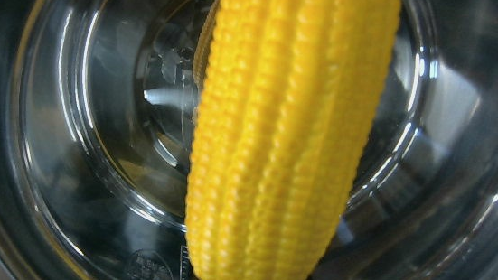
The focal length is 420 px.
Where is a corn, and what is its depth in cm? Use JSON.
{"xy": [308, 14], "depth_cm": 10.2}
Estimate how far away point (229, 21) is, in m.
0.111
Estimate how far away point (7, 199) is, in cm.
16.6
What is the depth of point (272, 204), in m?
0.116
